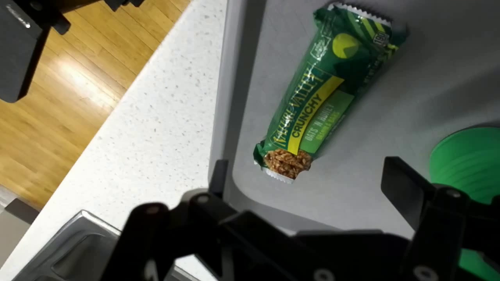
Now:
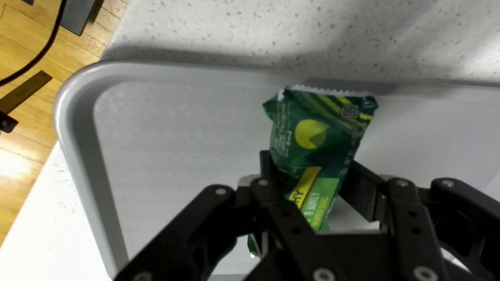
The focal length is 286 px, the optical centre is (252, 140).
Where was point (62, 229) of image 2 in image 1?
[183, 120]
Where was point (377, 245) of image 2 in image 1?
on the gripper
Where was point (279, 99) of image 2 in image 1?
moved
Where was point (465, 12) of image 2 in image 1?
out of view
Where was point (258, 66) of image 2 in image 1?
out of view
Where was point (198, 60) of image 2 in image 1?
out of view
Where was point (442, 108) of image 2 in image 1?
out of view
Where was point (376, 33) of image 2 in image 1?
out of view
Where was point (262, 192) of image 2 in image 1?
on the gripper
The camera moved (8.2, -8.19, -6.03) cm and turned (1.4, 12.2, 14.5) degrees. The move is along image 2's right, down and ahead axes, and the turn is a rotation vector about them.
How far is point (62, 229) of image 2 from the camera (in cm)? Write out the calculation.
In image 1: (183, 120)
Lens distortion: small
Corrected for the turn = (183, 120) rotated by (-1.4, -12.2, -14.5) degrees = (112, 153)
Shift in y = 153 - 229 = -76 px
Pixels from centre = 153 - 140 = 13 px
Depth = (focal length * move down - pixels from centre * move ahead) / shift = (286 * (-8.19) - 13 * (-6.03)) / (-76) = (-2342.34 - (-78.39)) / (-76) = -2263.95 / (-76) = 29.8 cm
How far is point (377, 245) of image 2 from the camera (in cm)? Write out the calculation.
In image 1: it moves with the camera, so can't triangulate
Depth: about 9.1 cm
